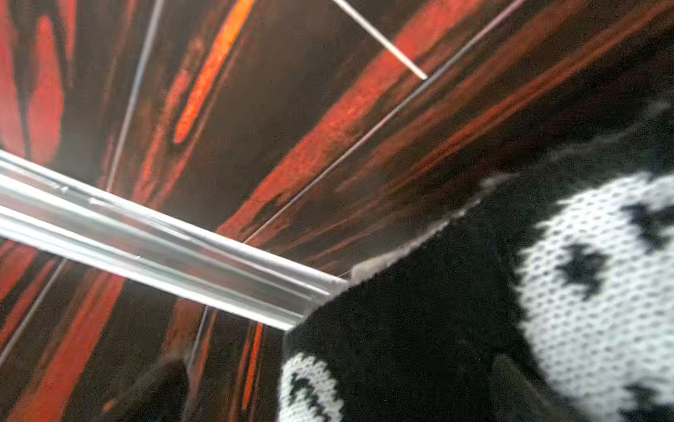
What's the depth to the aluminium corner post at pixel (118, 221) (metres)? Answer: 0.234
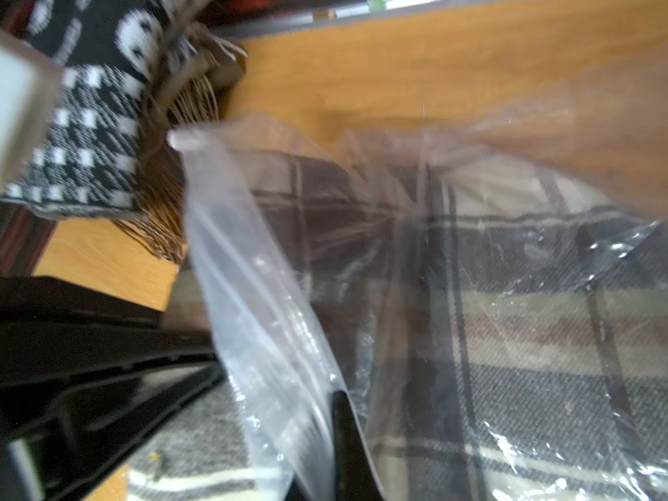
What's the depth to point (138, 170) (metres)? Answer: 0.292
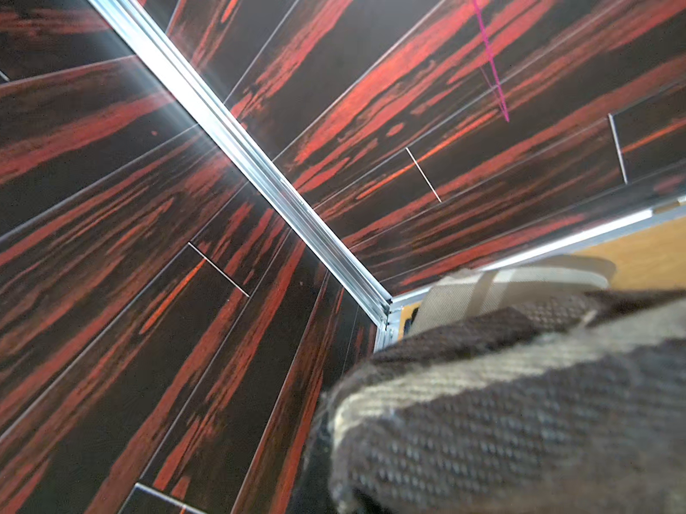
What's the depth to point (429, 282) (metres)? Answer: 0.616
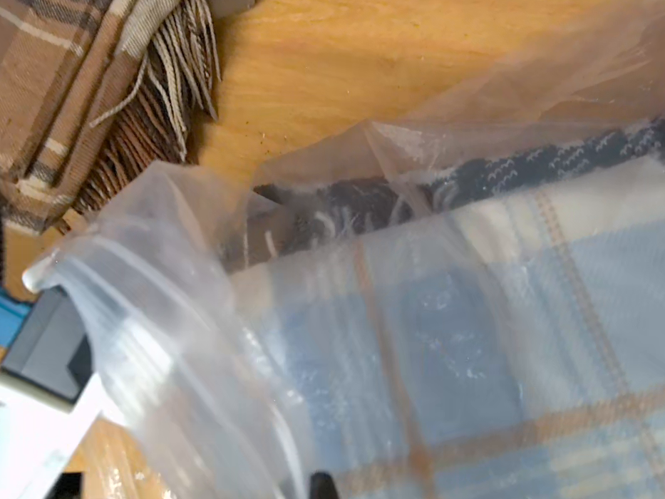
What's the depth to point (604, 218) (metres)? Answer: 0.235
